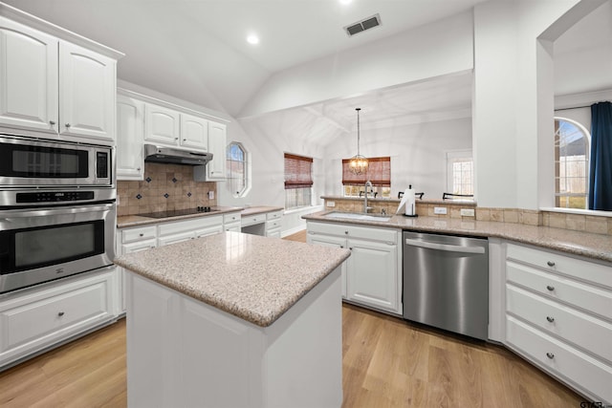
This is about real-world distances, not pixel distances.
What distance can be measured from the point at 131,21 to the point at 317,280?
3.09m

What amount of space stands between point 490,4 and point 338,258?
2.85 meters

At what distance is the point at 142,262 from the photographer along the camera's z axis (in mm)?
1107

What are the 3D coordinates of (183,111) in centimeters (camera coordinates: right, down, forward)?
(-154, -117, 307)

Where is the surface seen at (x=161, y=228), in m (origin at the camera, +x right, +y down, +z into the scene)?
(-1.52, 0.26, 2.57)

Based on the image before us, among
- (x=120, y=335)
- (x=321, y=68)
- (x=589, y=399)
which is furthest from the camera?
(x=321, y=68)

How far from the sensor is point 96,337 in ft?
6.55

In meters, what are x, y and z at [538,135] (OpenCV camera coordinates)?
(1.93, -0.57, 2.02)

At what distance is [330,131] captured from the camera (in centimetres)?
698

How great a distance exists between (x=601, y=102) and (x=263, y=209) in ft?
19.7

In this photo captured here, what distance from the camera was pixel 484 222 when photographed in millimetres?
2266

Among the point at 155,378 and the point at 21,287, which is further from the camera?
the point at 21,287

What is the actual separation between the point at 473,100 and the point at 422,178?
163 inches

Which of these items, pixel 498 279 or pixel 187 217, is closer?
pixel 498 279

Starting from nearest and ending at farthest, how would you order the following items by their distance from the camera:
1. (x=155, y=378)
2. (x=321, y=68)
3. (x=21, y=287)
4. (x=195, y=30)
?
(x=155, y=378)
(x=21, y=287)
(x=195, y=30)
(x=321, y=68)

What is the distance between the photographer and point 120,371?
5.39 ft

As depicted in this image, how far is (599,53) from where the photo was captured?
3.09m

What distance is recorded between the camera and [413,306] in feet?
6.91

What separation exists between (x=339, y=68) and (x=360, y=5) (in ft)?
2.57

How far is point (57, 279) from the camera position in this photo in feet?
5.90

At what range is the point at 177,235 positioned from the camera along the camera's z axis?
2.72 meters

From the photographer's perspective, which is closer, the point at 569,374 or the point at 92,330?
the point at 569,374

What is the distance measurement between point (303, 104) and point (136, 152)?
85.5 inches
